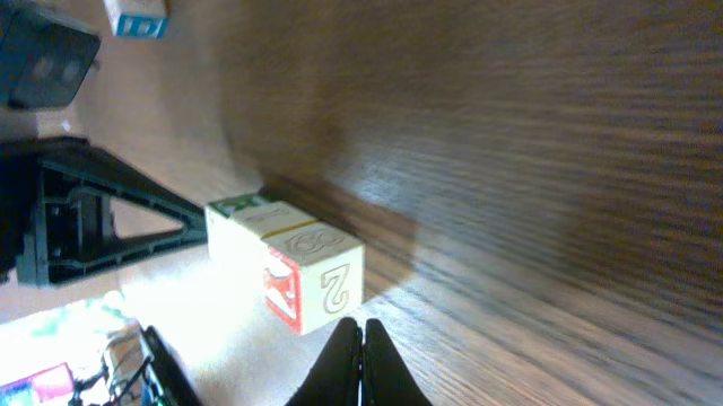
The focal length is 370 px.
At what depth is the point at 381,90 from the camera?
125 mm

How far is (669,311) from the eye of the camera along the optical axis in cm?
7.7

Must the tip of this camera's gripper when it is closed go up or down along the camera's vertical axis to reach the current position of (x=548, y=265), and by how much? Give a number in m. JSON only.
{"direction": "up", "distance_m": 0.018}

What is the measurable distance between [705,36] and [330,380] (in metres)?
0.090

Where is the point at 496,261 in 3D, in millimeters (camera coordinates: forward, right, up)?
(105, 40, -17)

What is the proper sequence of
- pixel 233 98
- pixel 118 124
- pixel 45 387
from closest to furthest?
pixel 233 98 < pixel 118 124 < pixel 45 387

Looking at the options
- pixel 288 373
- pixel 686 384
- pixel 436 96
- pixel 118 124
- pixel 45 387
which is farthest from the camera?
pixel 45 387

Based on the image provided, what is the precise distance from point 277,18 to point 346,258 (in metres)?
0.111

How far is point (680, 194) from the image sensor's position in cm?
7.2

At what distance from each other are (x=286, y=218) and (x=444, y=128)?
8.9cm

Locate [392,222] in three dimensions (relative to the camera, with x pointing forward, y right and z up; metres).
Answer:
(0.134, 0.012, -0.008)

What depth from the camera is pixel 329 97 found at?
147 mm

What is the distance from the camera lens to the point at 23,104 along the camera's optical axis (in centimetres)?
15.9

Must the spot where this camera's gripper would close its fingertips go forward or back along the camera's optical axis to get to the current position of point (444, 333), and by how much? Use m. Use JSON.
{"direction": "forward", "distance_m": 0.031}

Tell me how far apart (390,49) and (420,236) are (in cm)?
6.3

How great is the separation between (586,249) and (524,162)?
2.5cm

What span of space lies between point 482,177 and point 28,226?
7.82 inches

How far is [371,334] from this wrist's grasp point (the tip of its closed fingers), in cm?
1.5

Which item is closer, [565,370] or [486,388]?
[565,370]

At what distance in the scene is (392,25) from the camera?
0.381 ft

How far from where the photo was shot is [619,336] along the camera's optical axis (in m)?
0.085

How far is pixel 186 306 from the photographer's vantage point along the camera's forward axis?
1.324ft

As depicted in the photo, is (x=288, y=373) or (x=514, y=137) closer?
(x=514, y=137)

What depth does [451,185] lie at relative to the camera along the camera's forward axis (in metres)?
0.112

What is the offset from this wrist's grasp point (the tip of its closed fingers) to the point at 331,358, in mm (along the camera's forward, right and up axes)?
(-25, -5, 5)

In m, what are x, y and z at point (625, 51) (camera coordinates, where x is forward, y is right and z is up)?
(0.074, 0.054, 0.031)

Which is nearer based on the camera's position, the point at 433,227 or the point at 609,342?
the point at 609,342
